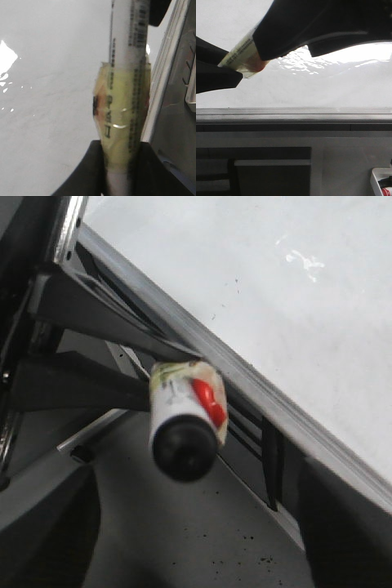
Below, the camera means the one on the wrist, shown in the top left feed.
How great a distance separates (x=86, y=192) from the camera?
0.07m

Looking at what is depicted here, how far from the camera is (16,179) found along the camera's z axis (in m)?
0.20

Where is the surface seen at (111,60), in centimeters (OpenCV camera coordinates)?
(0.5, -1.3, 8.4)

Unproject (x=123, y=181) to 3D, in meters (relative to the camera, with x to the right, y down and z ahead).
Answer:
(0.010, 0.033, 0.099)

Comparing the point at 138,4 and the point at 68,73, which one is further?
the point at 68,73

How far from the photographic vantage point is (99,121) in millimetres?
98

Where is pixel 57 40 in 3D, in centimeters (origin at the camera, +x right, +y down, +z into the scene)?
(-4.3, -6.2, 27.0)

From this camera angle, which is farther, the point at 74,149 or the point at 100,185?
the point at 74,149

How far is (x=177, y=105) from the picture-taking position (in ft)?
1.26

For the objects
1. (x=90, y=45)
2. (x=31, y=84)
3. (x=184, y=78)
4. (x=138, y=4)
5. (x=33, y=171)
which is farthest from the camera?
(x=184, y=78)

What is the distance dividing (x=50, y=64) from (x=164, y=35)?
14.5 centimetres

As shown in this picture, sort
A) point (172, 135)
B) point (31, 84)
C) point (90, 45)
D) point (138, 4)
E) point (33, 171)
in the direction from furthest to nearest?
point (172, 135) > point (90, 45) > point (31, 84) > point (33, 171) > point (138, 4)

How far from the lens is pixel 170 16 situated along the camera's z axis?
32.1 centimetres

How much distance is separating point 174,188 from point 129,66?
1.63 inches

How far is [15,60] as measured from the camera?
25.1 centimetres

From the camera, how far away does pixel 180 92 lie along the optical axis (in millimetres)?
401

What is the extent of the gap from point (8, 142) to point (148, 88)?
155mm

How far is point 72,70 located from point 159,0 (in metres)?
0.14

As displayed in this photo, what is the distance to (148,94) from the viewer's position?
99 millimetres

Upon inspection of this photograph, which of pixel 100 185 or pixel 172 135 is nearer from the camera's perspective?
pixel 100 185

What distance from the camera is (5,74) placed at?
242mm

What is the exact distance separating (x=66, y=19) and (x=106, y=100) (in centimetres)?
21.8

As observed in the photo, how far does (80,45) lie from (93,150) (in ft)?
0.62
